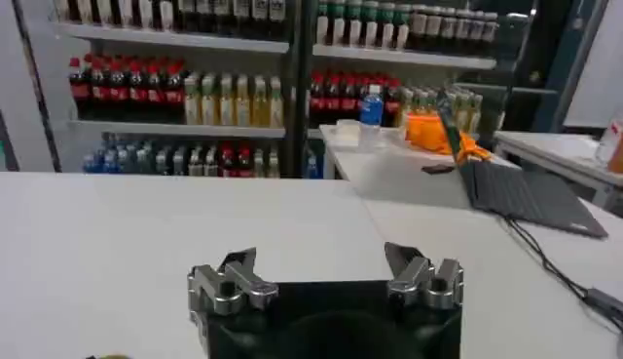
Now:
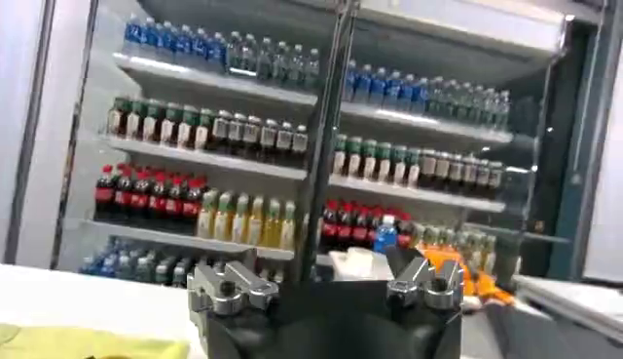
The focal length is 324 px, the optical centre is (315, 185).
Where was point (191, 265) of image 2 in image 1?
[189, 152]
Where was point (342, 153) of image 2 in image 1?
[325, 18]
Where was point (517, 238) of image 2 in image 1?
[504, 95]
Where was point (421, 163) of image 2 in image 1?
[410, 21]
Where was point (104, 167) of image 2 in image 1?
[70, 61]
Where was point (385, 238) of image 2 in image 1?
[372, 109]
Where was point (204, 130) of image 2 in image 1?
[169, 5]
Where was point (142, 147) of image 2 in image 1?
[104, 33]
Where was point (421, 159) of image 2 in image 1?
[412, 17]
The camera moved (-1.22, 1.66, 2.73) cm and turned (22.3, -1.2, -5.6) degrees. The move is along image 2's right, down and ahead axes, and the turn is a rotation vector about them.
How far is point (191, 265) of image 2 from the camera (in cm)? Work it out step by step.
Same point in image 1: (189, 152)
Lens distortion: small
Without the rotation = (189, 152) rotated by (-22.3, 1.2, 5.6) degrees = (191, 268)
Disparity in y = 268 - 265 = 3 px, too small to triangulate
Depth: about 149.8 cm
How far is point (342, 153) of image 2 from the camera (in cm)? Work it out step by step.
Same point in image 1: (325, 18)
Lens distortion: small
Without the rotation = (325, 18) rotated by (-22.3, 1.2, 5.6) degrees = (339, 158)
Disparity in y = 158 - 153 = 5 px, too small to triangulate
Depth: about 147.1 cm
